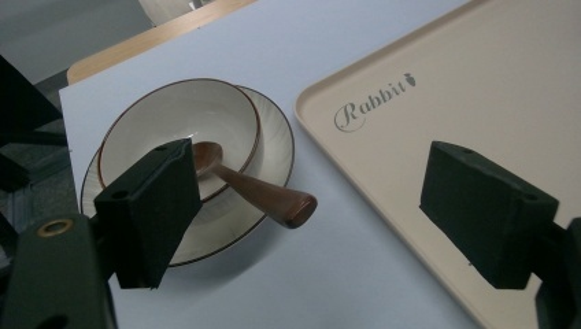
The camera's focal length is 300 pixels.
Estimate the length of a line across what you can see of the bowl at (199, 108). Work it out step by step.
Actual span ≈ 11.3 cm
Edges: (105, 137), (259, 121)
Span in the image = sqrt((259 - 105)^2 + (137 - 121)^2) = 155 px
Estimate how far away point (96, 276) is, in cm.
5.5
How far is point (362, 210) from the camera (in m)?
0.233
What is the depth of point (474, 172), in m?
0.082
